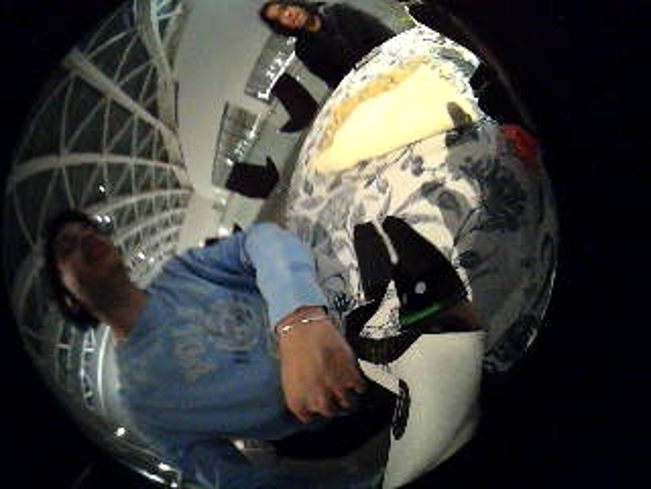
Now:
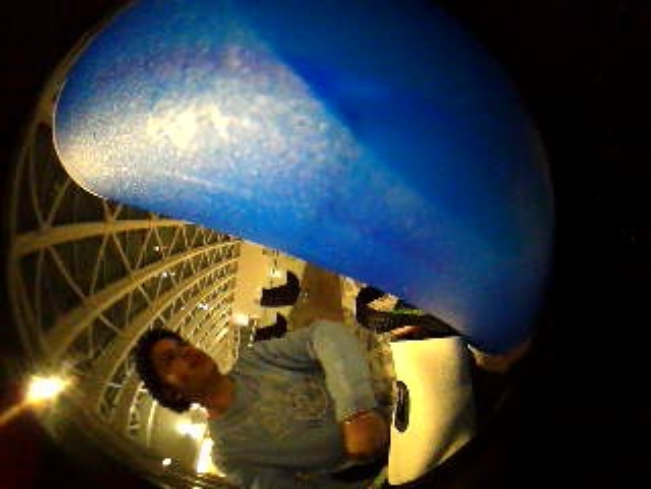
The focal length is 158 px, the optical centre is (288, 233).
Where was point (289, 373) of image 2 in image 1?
[216, 288]
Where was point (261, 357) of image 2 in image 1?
[189, 270]
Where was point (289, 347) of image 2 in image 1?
[224, 255]
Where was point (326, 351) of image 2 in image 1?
[266, 253]
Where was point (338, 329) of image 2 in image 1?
[283, 236]
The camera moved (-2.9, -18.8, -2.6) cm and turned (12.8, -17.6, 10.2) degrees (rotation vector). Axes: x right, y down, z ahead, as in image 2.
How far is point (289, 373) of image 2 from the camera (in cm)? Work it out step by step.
In image 1: (216, 288)
Lens distortion: too large to triangulate
Estimated depth ~ 37.8 cm
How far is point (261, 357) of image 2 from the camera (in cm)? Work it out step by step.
In image 1: (189, 270)
Lens distortion: too large to triangulate
Estimated depth ~ 43.8 cm
